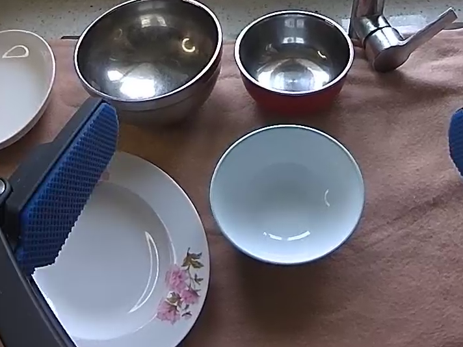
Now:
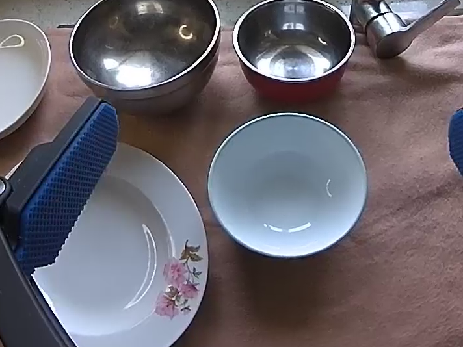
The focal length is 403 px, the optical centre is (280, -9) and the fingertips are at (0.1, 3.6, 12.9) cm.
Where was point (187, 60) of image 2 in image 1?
[189, 73]
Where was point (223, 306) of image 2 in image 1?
[223, 312]
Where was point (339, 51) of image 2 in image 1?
[337, 64]
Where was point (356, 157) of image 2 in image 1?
[354, 168]
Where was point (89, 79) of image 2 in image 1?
[93, 90]
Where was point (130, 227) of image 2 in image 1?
[132, 234]
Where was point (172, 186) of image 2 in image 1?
[174, 195]
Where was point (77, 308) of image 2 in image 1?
[79, 314]
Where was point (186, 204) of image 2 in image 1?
[188, 212]
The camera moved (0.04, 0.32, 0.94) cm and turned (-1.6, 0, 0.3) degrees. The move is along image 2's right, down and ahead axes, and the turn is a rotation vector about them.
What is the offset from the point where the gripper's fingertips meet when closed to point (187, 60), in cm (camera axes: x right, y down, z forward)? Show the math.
In image 1: (189, 73)
Lens distortion: small
With the camera's turn undone = (189, 73) rotated by (1.6, 0, -0.3) degrees = (190, 62)
Parallax in x = 190 - 187 = 3 px, too small to triangulate
Depth ≈ 37.0 cm
Right of the camera ≈ -8.7 cm
Down from the camera ≈ 6.5 cm
Offset = (right, down, depth) - fingertips = (-8.7, 6.5, 37.0) - (0.1, 3.6, 12.9) = (-8.8, 2.9, 24.1) cm
Would the fingertips close on that exact spot? no
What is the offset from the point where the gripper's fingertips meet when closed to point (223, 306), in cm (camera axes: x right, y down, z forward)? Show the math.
In image 1: (223, 312)
Lens distortion: too large to triangulate
Depth ≈ 22.8 cm
Right of the camera ≈ -4.2 cm
Down from the camera ≈ 23.3 cm
Offset = (right, down, depth) - fingertips = (-4.2, 23.3, 22.8) - (0.1, 3.6, 12.9) = (-4.3, 19.7, 9.9) cm
Would the fingertips close on that exact spot? no
